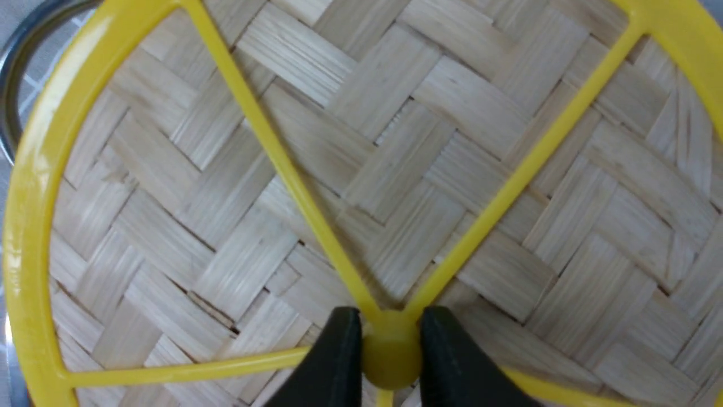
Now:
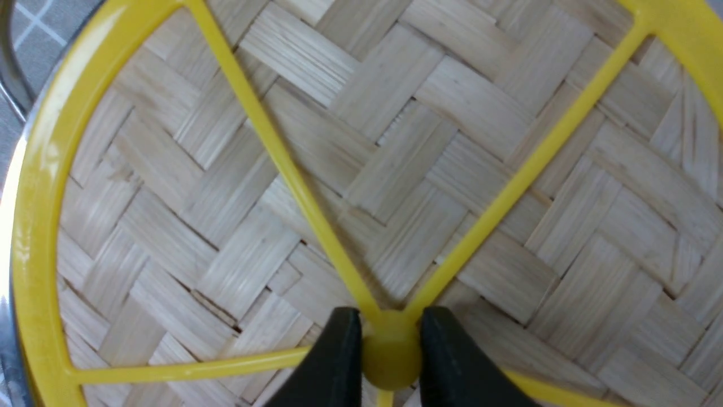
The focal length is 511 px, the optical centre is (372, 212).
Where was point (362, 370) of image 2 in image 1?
on the gripper
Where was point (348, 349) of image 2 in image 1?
on the gripper
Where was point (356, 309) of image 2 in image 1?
on the gripper
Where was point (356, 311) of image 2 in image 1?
on the gripper
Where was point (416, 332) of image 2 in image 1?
on the gripper
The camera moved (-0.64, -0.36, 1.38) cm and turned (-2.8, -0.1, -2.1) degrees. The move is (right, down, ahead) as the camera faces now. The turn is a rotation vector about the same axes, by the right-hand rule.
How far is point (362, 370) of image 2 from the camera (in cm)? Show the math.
Same point in image 1: it moves with the camera, so can't triangulate
Depth by eye ≈ 10.9 cm
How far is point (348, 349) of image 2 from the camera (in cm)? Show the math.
Same point in image 1: it moves with the camera, so can't triangulate
Depth by eye ≈ 9.5 cm
